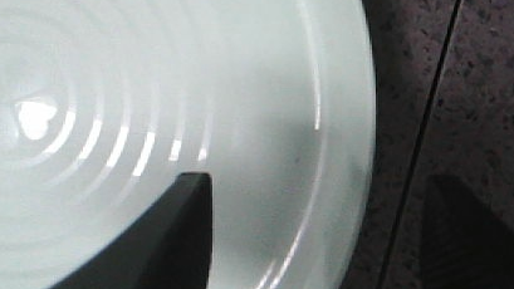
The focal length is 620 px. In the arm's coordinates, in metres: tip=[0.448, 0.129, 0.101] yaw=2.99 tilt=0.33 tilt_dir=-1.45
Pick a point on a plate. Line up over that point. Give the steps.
Plate: at (109, 33)
Spot straight below the gripper: (327, 190)
Error right in the picture ≈ -0.057 m
Error up in the picture ≈ 0.035 m
Picture right, in the arm's axes = (cos(yaw), sin(yaw)) = (cos(2.99), sin(2.99)) = (-0.989, 0.151)
Picture up, in the arm's axes = (-sin(yaw), cos(yaw)) = (-0.151, -0.989)
Move = error right * picture right + error up * picture up = -0.057 * (-0.989, 0.151) + 0.035 * (-0.151, -0.989) = (0.051, -0.043) m
New position = tip + move = (0.448, 0.129) + (0.051, -0.043) = (0.499, 0.086) m
Distance to move = sqrt(0.051^2 + (-0.043)^2) = 0.067 m
Lined up already (within 0.02 m)? 0.067 >= 0.02, so no
